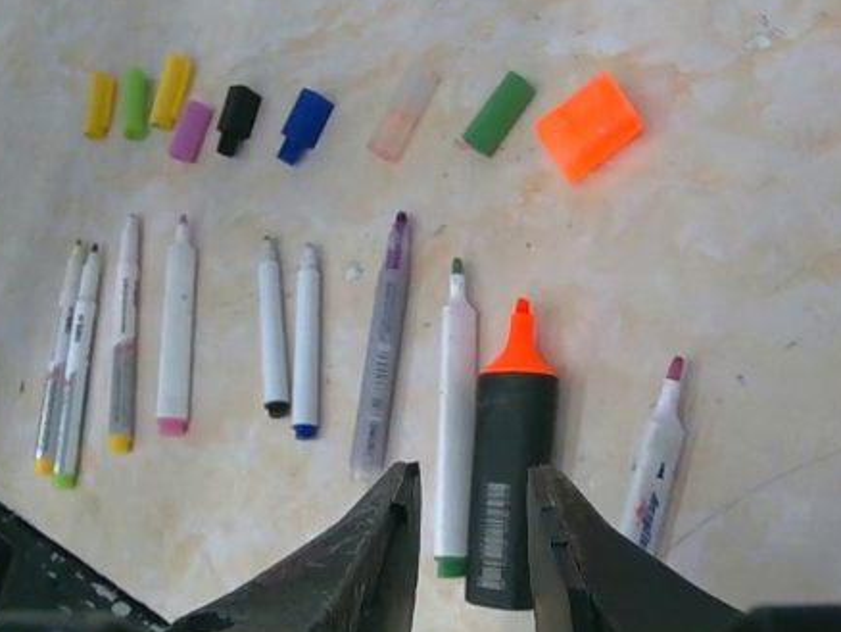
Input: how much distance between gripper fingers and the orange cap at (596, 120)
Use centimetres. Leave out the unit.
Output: 15.2
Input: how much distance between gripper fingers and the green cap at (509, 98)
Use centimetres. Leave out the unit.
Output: 17.9
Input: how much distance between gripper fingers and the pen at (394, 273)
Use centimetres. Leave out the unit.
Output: 15.4
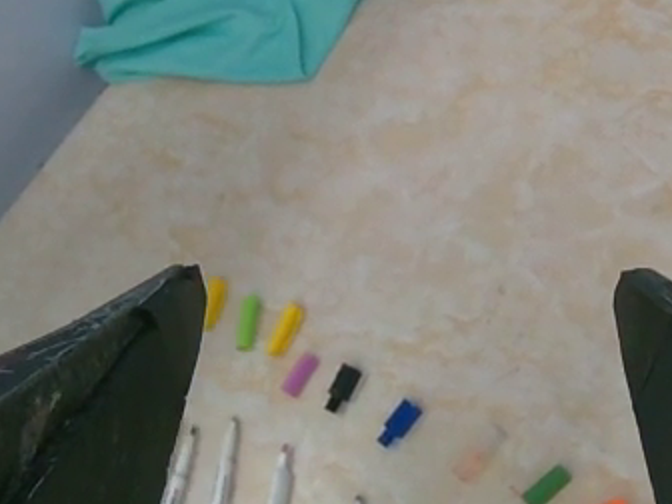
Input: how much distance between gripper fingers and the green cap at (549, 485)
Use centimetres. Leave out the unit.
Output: 37.6
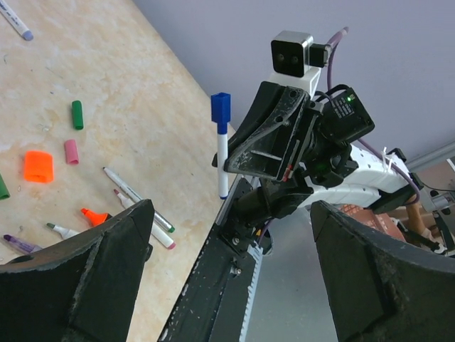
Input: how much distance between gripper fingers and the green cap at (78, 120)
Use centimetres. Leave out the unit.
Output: 30.7
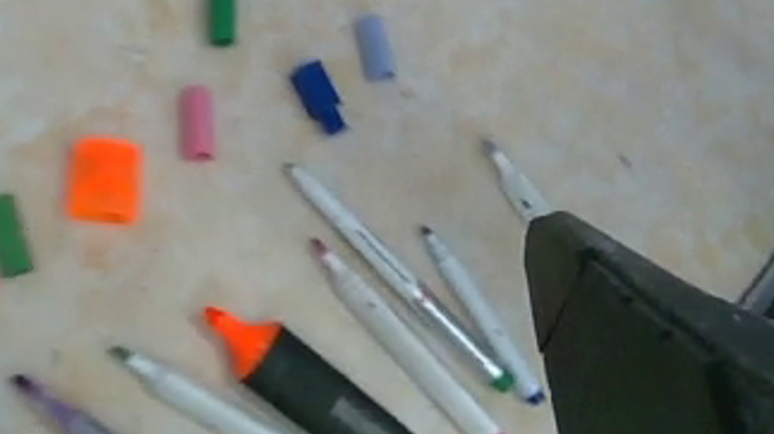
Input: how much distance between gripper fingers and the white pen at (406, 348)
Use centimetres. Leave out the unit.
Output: 25.0
